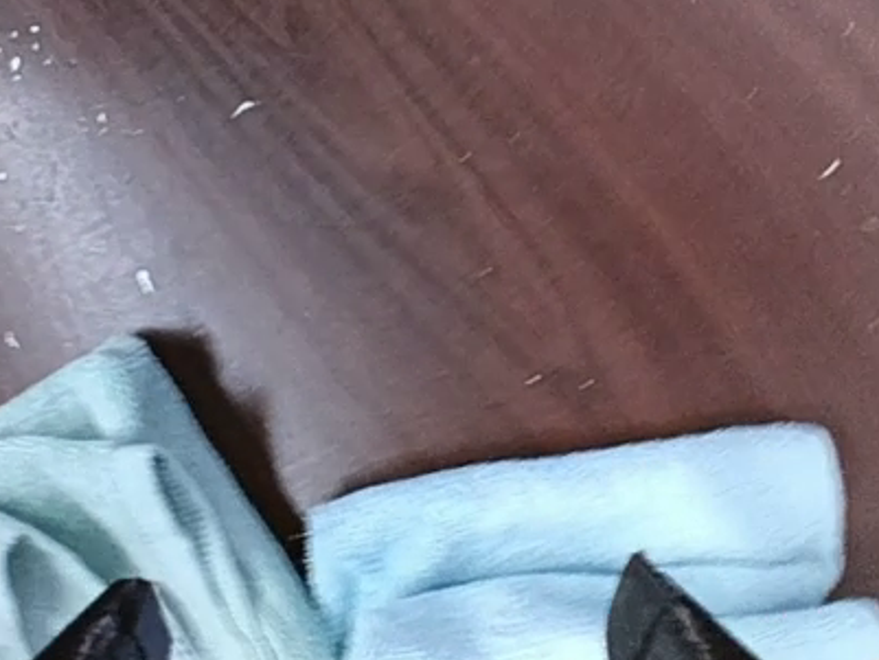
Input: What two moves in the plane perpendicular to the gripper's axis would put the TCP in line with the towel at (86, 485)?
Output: 92 mm left; 71 mm down
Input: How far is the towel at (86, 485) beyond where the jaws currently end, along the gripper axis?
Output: 96 mm
